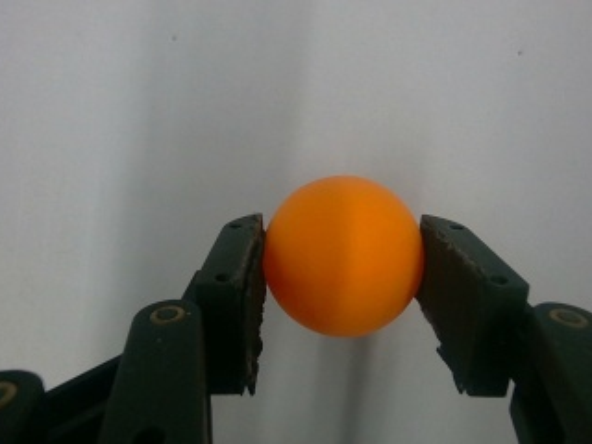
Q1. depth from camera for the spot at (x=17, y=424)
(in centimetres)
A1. roughly 4.8 centimetres

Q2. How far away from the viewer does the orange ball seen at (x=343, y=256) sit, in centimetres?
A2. roughly 7.9 centimetres

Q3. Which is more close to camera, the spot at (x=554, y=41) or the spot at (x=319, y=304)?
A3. the spot at (x=319, y=304)

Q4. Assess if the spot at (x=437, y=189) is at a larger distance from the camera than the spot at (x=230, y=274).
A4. yes

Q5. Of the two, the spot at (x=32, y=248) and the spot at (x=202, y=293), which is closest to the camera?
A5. the spot at (x=202, y=293)

